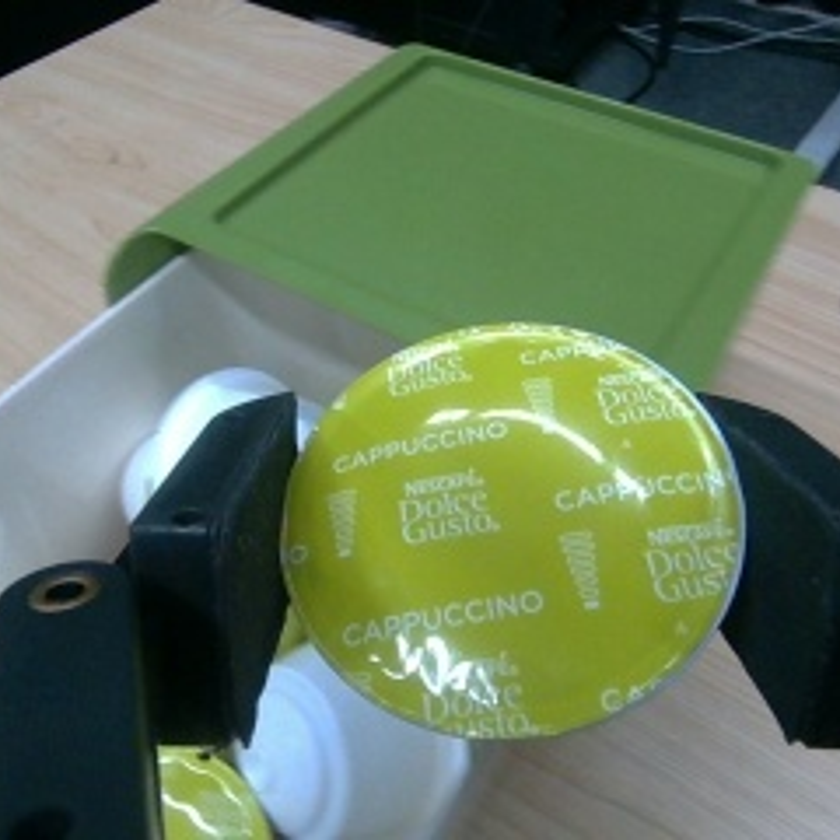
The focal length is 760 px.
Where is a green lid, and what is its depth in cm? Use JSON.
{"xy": [470, 197], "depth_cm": 20.3}
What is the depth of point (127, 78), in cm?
50.2
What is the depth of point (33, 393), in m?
0.180
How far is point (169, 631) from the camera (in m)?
0.070
